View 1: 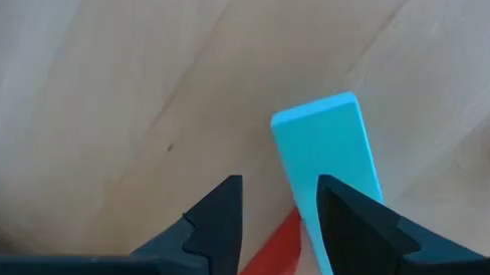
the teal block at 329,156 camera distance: 0.117 m.
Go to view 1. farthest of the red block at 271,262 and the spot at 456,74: The red block at 271,262.
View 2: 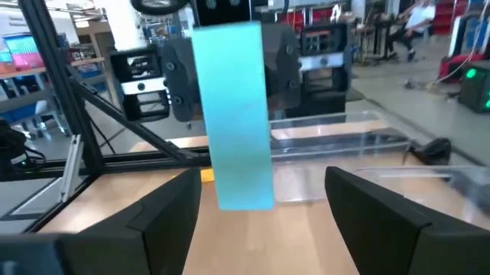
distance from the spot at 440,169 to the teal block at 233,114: 0.285 m.
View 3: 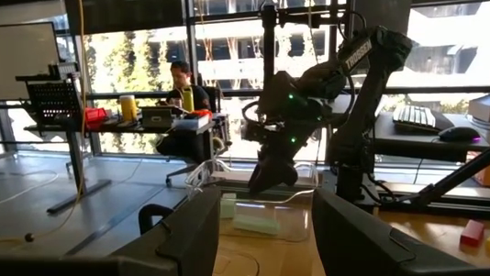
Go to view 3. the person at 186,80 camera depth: 2.786 m.
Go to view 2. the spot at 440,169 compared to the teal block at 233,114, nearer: The teal block at 233,114.
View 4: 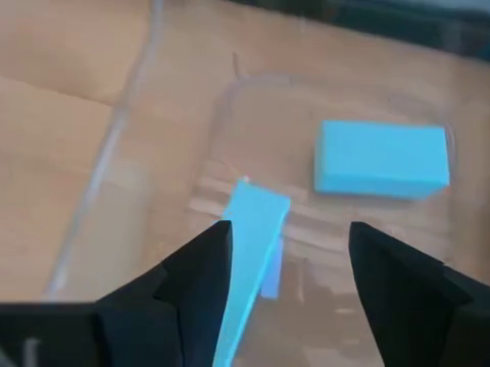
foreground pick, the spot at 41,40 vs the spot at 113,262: The spot at 113,262.
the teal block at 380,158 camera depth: 0.166 m.
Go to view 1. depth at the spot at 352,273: 0.075 m.
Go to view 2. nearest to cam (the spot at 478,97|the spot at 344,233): The spot at 344,233.
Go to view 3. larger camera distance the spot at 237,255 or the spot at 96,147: The spot at 96,147.
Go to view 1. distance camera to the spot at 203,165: 0.148 m.
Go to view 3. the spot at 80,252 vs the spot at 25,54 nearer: The spot at 80,252.
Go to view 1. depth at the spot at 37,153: 0.153 m.
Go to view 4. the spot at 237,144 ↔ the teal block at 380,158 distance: 0.083 m.
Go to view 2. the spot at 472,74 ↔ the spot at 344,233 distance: 3.543 m.
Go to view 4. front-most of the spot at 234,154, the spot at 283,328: The spot at 283,328.
